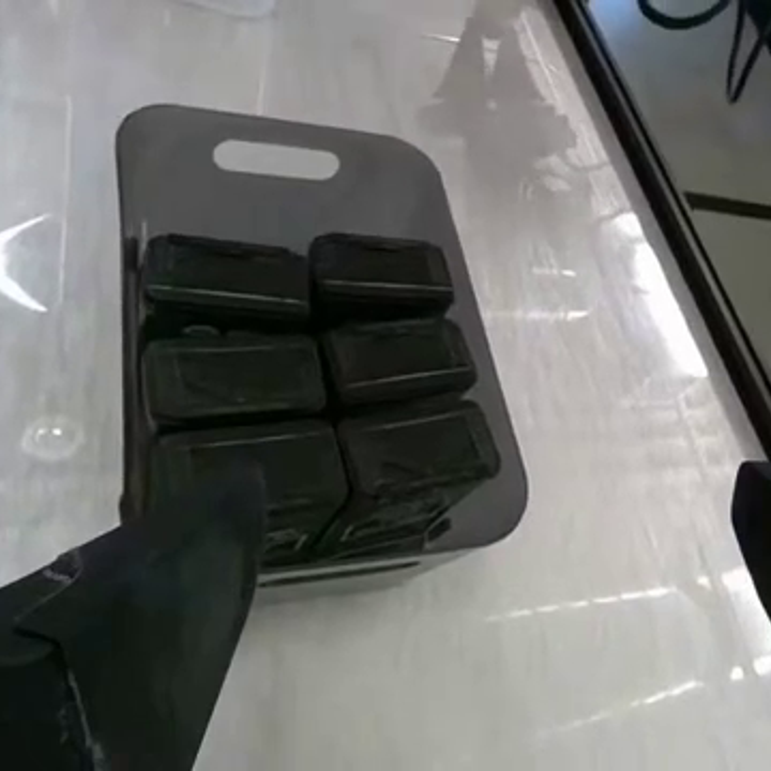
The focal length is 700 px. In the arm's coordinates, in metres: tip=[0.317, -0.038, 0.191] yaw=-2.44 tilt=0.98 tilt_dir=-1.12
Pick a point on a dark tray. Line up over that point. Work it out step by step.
Dark tray: pixel (485, 425)
Spot straight below the gripper: (296, 699)
Error right in the image ≈ 0.047 m
Error up in the image ≈ 0.086 m
Image right, in the arm's axes = (cos(yaw), sin(yaw)) = (cos(-2.44), sin(-2.44)) = (-0.764, -0.645)
Image up, in the arm's axes = (-sin(yaw), cos(yaw)) = (0.645, -0.764)
Move = error right * image right + error up * image up = 0.047 * (-0.764, -0.645) + 0.086 * (0.645, -0.764) = (0.020, -0.096) m
Goal = tip + move = (0.317, -0.038) + (0.020, -0.096) = (0.337, -0.134) m
Distance to move = sqrt(0.020^2 + (-0.096)^2) = 0.098 m
Lined up before moving (within 0.02 m)? 0.098 >= 0.02, so no
